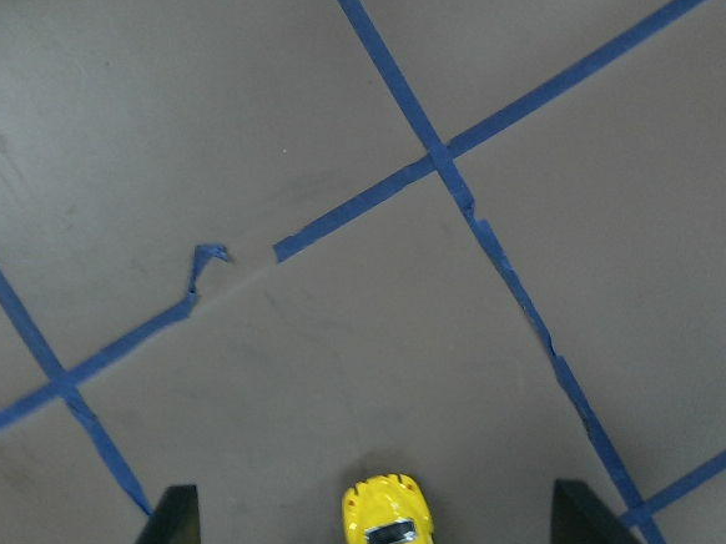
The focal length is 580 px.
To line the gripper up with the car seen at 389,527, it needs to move 0.7 in right.
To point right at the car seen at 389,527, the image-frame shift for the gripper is down.
